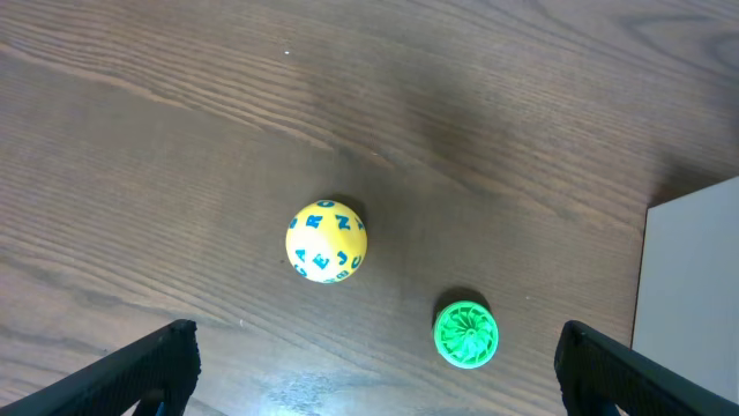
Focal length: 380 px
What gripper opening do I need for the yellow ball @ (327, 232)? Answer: 6.2 cm
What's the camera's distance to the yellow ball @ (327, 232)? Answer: 28.2 cm
